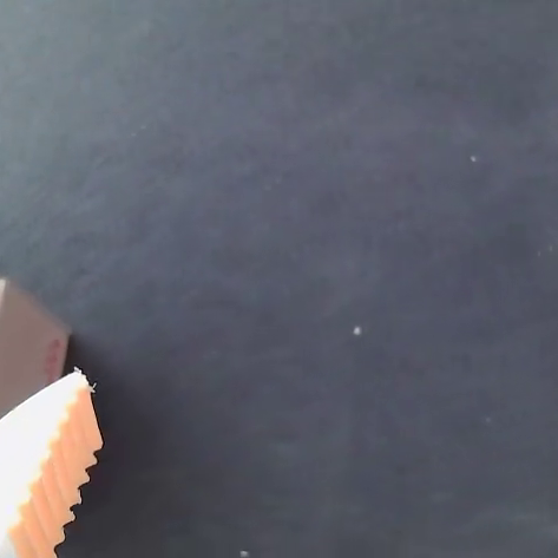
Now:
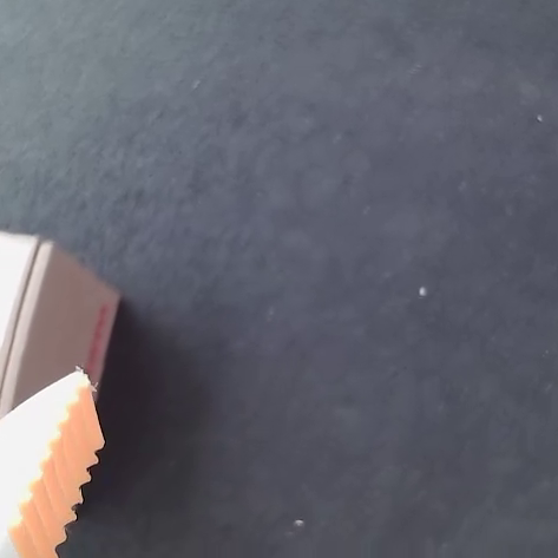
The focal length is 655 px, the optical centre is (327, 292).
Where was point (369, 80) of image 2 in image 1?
[309, 124]
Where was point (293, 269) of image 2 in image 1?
[233, 309]
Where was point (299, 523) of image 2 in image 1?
[243, 554]
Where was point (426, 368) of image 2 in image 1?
[365, 403]
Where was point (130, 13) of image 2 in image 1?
[80, 57]
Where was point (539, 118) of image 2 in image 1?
[476, 157]
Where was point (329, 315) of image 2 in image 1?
[269, 353]
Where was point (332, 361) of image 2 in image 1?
[272, 397]
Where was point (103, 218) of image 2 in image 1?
[52, 259]
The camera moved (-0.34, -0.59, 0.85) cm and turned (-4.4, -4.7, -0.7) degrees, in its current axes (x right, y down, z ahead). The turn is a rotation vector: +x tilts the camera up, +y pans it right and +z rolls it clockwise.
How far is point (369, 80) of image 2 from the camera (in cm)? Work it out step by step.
Match in image 1: (309, 124)
Lens distortion: too large to triangulate
Depth ≈ 35.5 cm
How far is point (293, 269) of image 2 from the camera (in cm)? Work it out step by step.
Match in image 1: (233, 309)
Lens distortion: small
Without the rotation = (233, 309) rotated by (4.4, 4.7, 0.7) degrees = (287, 258)
Shift in y = 258 - 269 = -11 px
Pixels from centre = 258 - 292 = -34 px
Depth = (focal length · move down - pixels from centre · move ahead) / shift = (655 · (-0.59) - (-34) · 0.85) / (-11) = (-386.45 - (-28.9)) / (-11) = -357.55 / (-11) = 32.5 cm
